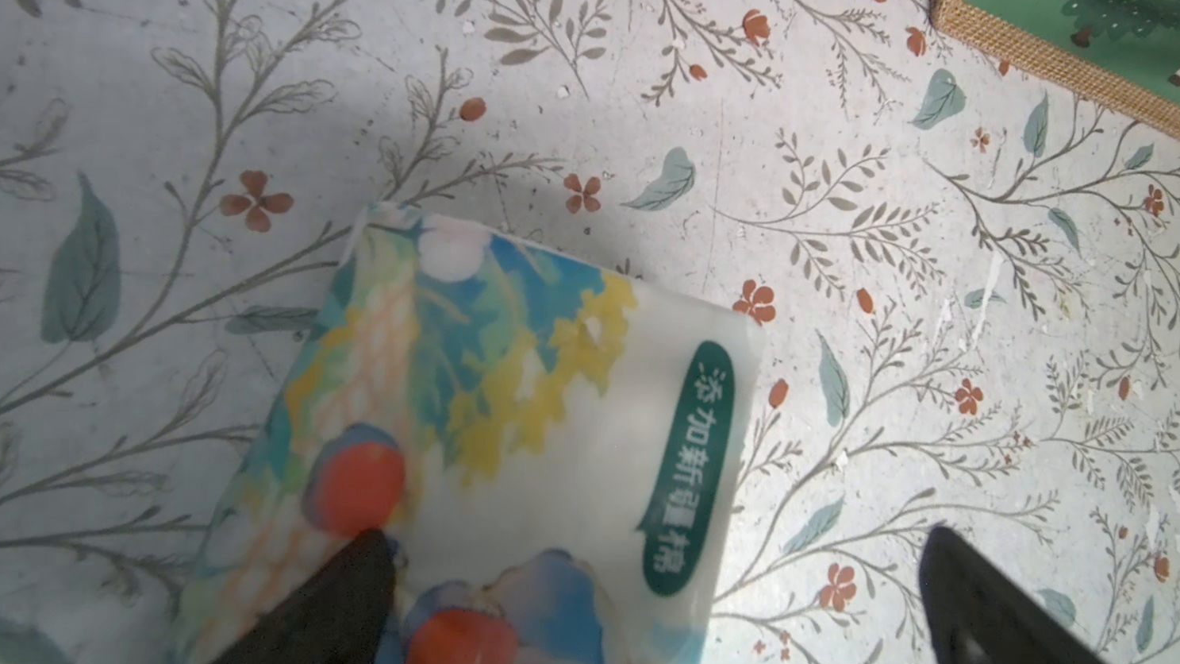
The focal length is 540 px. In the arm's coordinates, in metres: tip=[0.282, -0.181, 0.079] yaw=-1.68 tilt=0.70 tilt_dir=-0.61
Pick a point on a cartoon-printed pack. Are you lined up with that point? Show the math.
Cartoon-printed pack: at (513, 401)
Where the gripper would land if lowered vertically: (641, 543)
Offset right in the image ≈ -0.024 m
Offset up in the image ≈ 0.026 m
Image right, in the arm's axes = (cos(yaw), sin(yaw)) = (cos(-1.68), sin(-1.68)) = (-0.109, -0.994)
Image up, in the arm's axes = (-sin(yaw), cos(yaw)) = (0.994, -0.109)
Move = offset right × image right + offset up × image up = -0.024 × (-0.109, -0.994) + 0.026 × (0.994, -0.109) = (0.028, 0.021) m
New position = tip + move = (0.282, -0.181) + (0.028, 0.021) = (0.310, -0.160) m
Length of the move = √(0.028² + 0.021²) = 0.035 m
Lined up (within 0.02 m)? 0.035 ≥ 0.02, so no
